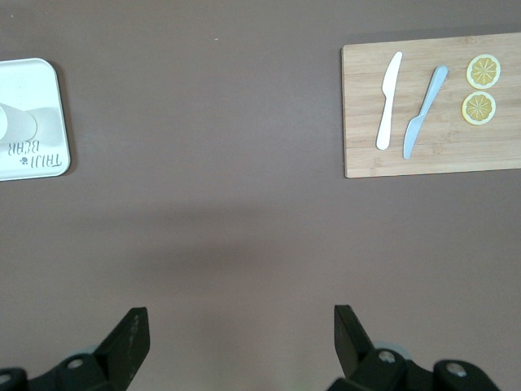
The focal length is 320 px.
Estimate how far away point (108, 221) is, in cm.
62.6
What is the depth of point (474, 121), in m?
0.572
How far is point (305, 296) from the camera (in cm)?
63.0
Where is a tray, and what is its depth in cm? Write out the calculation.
Pixel: (32, 155)
Edges: (35, 59), (35, 177)
Size in pixels = 177 − 59 = 118 px
True size ≈ 22.3 cm
Depth = focal length × true size / size in pixels = 320 × 22.3 / 118 = 60.5 cm
